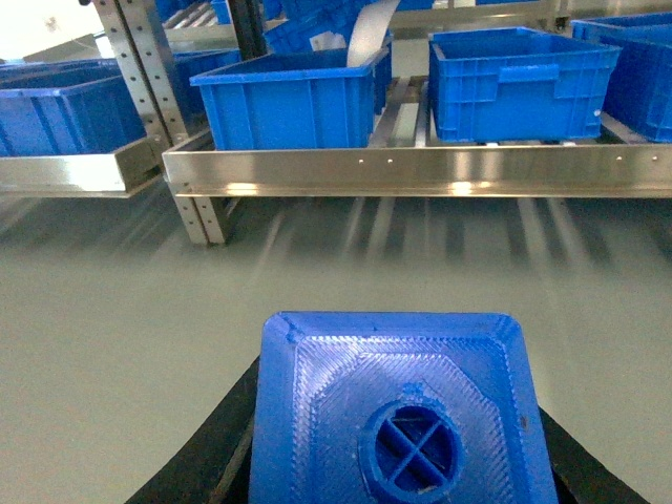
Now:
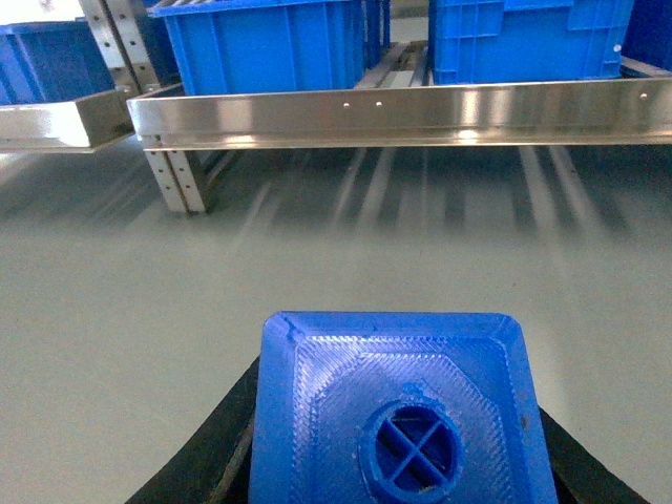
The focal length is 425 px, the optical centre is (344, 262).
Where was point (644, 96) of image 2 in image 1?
[619, 158]
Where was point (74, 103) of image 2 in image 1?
[113, 155]
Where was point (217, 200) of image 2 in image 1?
[234, 231]
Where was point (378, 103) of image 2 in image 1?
[389, 160]
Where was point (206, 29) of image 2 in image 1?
[237, 96]
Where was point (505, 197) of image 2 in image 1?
[502, 234]
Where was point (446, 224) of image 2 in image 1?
[448, 256]
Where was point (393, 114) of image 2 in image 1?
[401, 169]
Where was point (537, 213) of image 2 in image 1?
[530, 246]
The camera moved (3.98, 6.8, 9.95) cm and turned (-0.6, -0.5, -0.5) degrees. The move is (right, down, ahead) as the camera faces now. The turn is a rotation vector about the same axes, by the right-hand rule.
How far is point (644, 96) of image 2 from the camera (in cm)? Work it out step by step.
Match in image 1: (619, 158)
Lens distortion: small
Without the rotation = (619, 158) rotated by (0.6, 0.5, 0.5) degrees = (626, 155)
Disparity in y = 155 - 96 = 59 px
Pixels from centre = 155 - 262 = -107 px
Depth = (focal length * move down - pixels from centre * move ahead) / disparity = (425 * 6.8 - (-107) * 9.95) / 59 = (2890 - (-1064.65)) / 59 = 3954.65 / 59 = 67.0 cm
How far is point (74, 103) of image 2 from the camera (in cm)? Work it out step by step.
Match in image 1: (113, 155)
Lens distortion: small
Without the rotation = (113, 155) rotated by (0.6, 0.5, 0.5) degrees = (118, 149)
Disparity in y = 149 - 103 = 46 px
Pixels from centre = 149 - 262 = -113 px
Depth = (focal length * move down - pixels from centre * move ahead) / disparity = (425 * 6.8 - (-113) * 9.95) / 46 = (2890 - (-1124.35)) / 46 = 4014.35 / 46 = 87.3 cm
